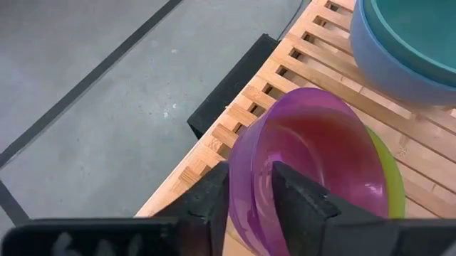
What lateral offset do the fingertips have to make up to be aligned with the blue bowl at pixel x=385, y=60 in millimeters? Number only. Use signs: + is right.

+106

Which way, up or down in its own camera frame, should the end effector shift to point directly at the blue bowl at pixel x=385, y=60?

up

How far forward along the gripper's pointing direction does the blue bowl at pixel x=385, y=60 sit relative to the gripper's fingertips in millimeters? Number only.

83

